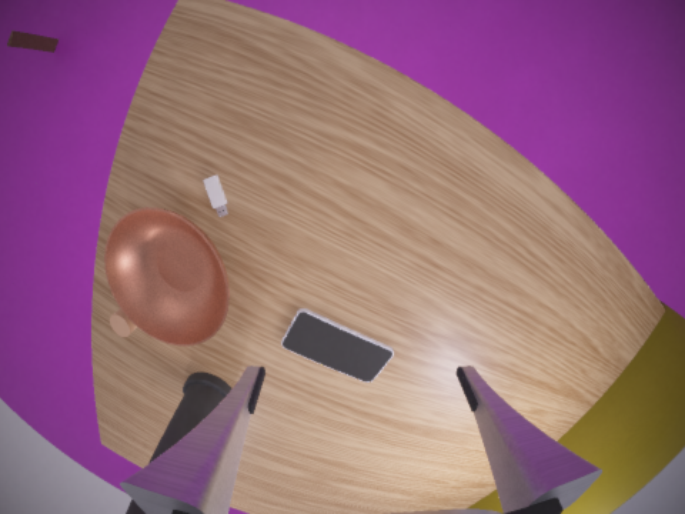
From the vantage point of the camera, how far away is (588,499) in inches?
13.96

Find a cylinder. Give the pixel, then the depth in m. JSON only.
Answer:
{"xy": [122, 323], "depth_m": 0.361}

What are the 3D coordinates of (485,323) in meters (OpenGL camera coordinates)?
(0.200, -0.093, -0.398)

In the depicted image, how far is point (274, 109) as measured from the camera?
306mm

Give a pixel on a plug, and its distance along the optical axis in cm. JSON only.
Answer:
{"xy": [216, 194], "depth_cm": 33.3}

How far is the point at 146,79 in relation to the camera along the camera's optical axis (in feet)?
0.94

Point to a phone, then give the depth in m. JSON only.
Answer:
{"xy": [336, 346], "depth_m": 0.402}

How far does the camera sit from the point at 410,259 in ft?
1.20

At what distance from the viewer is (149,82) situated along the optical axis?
288 mm

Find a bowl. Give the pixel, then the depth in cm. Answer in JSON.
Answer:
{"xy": [167, 276], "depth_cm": 37.5}

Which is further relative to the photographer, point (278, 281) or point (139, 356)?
point (139, 356)

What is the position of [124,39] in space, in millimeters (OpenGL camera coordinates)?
(-1027, 1030, -966)

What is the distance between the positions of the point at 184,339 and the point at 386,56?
1.18 metres

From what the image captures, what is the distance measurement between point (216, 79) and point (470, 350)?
48.5 centimetres

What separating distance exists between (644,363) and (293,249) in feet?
2.38

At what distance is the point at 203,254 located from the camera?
362mm

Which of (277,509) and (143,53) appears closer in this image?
(277,509)

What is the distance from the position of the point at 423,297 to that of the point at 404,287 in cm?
2.9

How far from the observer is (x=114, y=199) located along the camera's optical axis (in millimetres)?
341

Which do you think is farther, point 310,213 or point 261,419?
point 261,419

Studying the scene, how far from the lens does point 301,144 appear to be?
32.1cm
